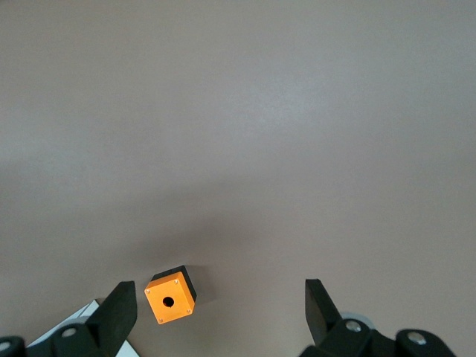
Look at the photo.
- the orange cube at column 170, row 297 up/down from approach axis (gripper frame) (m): down: 0.212
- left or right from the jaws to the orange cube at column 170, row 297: left
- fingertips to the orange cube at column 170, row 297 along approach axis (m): 0.370
